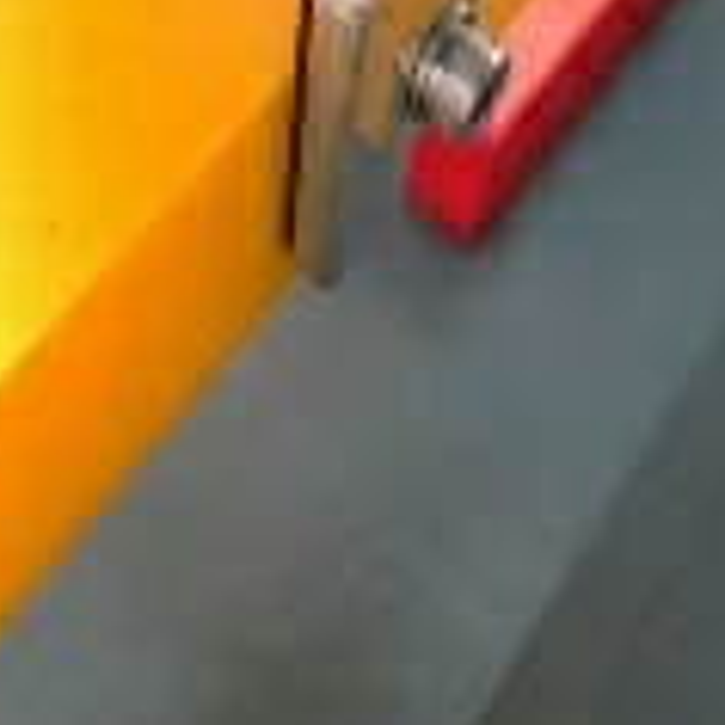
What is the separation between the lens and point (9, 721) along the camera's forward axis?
11.98 inches

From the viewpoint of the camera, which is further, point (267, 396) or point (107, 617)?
point (267, 396)

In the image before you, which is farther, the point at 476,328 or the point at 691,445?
the point at 476,328

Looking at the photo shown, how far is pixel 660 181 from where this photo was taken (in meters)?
0.45

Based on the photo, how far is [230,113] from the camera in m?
0.12

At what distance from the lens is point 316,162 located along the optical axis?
0.423ft

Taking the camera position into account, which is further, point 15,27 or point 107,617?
point 107,617

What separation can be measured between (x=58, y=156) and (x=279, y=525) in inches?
9.66

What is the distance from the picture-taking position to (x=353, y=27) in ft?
0.38

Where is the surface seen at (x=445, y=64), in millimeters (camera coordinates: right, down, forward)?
(10, -27, 119)

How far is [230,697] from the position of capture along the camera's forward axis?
0.32 m

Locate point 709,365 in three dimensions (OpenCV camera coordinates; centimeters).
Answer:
(13.0, 0.0, 39.8)

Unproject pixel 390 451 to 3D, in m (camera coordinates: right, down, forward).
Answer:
(0.009, 0.025, 0.369)

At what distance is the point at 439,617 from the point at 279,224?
22.4cm

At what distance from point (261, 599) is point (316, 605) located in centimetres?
1.9

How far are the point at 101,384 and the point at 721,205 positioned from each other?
379mm

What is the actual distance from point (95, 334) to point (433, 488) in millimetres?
263

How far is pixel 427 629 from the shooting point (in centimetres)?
34.2

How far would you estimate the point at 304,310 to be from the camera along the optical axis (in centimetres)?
39.0

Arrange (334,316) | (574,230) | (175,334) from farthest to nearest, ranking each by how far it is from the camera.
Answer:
(574,230)
(334,316)
(175,334)

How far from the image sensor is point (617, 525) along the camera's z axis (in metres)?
0.36

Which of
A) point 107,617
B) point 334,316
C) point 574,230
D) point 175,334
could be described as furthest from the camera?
point 574,230

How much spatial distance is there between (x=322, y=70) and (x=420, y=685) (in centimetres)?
24.0
